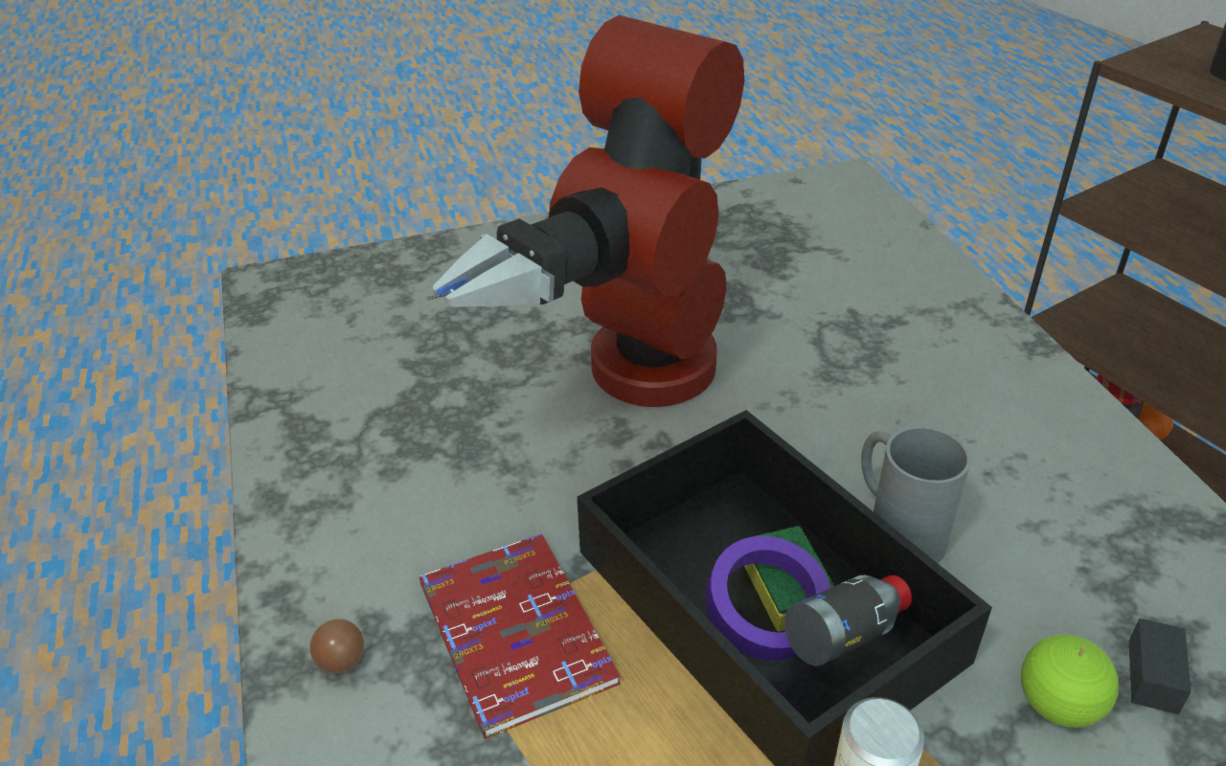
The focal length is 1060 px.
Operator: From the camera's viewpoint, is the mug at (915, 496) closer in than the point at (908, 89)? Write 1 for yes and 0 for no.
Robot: 1
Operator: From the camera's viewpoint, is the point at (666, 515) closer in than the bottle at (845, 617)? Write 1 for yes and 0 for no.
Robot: 0
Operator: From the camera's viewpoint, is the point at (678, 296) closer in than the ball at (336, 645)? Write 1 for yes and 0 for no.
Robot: 0
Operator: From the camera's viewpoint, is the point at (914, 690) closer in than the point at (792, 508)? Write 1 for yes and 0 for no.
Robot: 1
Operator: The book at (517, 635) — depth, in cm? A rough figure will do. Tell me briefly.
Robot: 92 centimeters or so.
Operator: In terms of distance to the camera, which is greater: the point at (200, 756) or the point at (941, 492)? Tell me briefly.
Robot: The point at (200, 756), by depth.
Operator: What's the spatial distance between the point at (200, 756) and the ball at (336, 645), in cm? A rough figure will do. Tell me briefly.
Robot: Estimated: 100 centimeters.
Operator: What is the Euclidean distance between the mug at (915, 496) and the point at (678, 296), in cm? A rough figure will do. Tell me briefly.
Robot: Roughly 31 centimeters in a straight line.
